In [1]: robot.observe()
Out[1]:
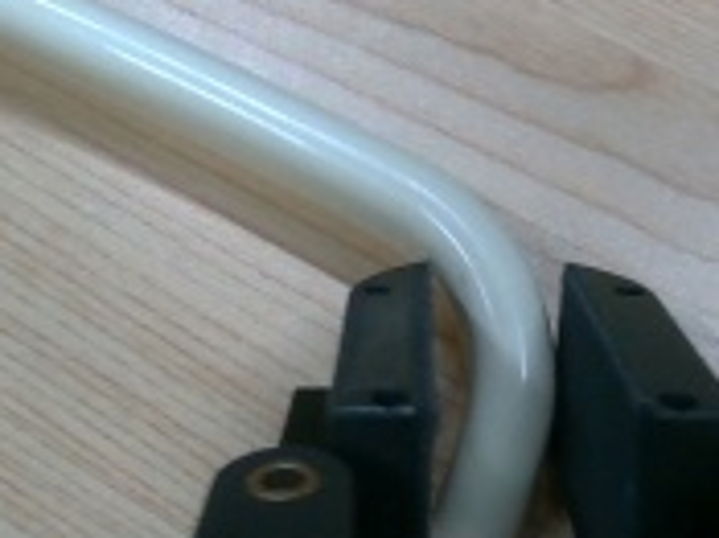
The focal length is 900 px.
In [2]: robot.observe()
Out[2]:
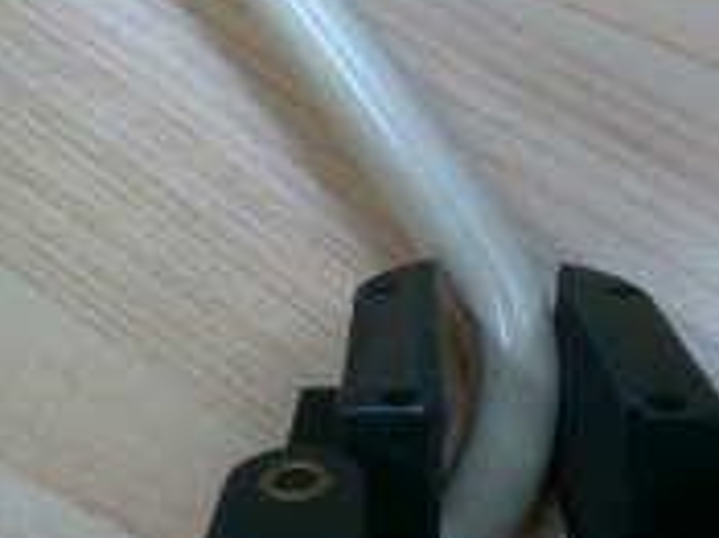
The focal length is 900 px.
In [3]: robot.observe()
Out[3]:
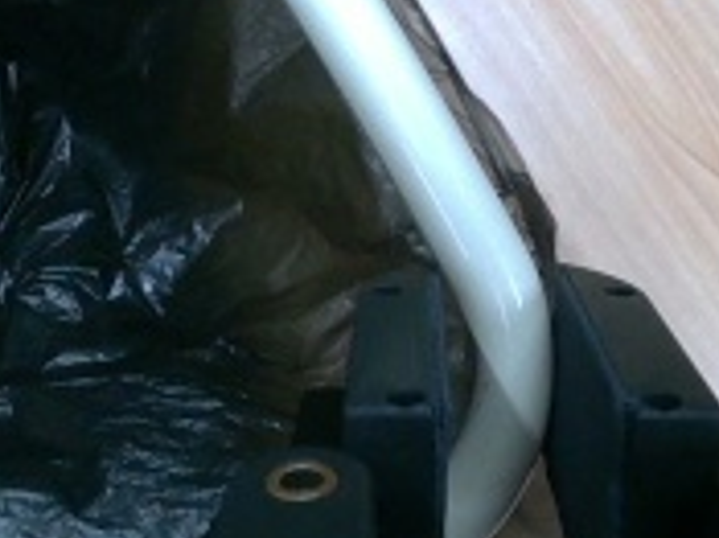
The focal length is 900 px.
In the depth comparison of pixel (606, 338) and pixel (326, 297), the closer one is pixel (606, 338).
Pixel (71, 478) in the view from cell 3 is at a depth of 130 millimetres.
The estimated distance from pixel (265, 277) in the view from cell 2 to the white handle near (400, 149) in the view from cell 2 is 31 millimetres.
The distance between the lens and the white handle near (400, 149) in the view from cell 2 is 94 millimetres.
